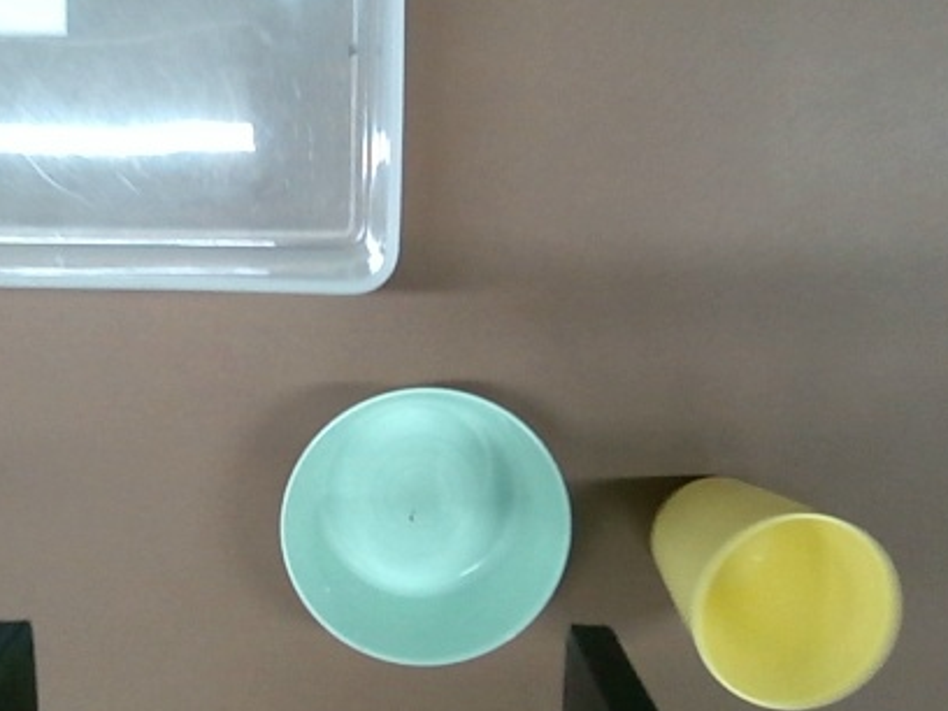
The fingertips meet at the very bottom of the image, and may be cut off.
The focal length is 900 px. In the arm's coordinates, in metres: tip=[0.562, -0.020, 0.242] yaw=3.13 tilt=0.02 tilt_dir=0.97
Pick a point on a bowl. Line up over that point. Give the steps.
Bowl: pixel (428, 503)
Spot straight below the gripper: (338, 425)
Offset right in the picture ≈ 0.039 m
Offset up in the picture ≈ -0.040 m
Picture right, in the arm's axes = (cos(yaw), sin(yaw)) = (cos(3.13), sin(3.13)) = (-1.000, 0.012)
Picture up, in the arm's axes = (-sin(yaw), cos(yaw)) = (-0.012, -1.000)
Move = offset right * picture right + offset up * picture up = 0.039 * (-1.000, 0.012) + (-0.040) * (-0.012, -1.000) = (-0.039, 0.040) m
New position = tip + move = (0.562, -0.020) + (-0.039, 0.040) = (0.523, 0.020) m
Distance to move = sqrt((-0.039)^2 + 0.040^2) = 0.056 m
Already lined up (within 0.02 m)? 0.056 >= 0.02, so no
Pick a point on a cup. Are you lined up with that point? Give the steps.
Cup: pixel (784, 589)
Spot straight below the gripper: (338, 425)
Offset right in the picture ≈ 0.192 m
Offset up in the picture ≈ -0.075 m
Picture right, in the arm's axes = (cos(yaw), sin(yaw)) = (cos(3.13), sin(3.13)) = (-1.000, 0.012)
Picture up, in the arm's axes = (-sin(yaw), cos(yaw)) = (-0.012, -1.000)
Move = offset right * picture right + offset up * picture up = 0.192 * (-1.000, 0.012) + (-0.075) * (-0.012, -1.000) = (-0.191, 0.077) m
New position = tip + move = (0.562, -0.020) + (-0.191, 0.077) = (0.371, 0.057) m
Distance to move = sqrt((-0.191)^2 + 0.077^2) = 0.206 m
Lined up (within 0.02 m)? 0.206 >= 0.02, so no
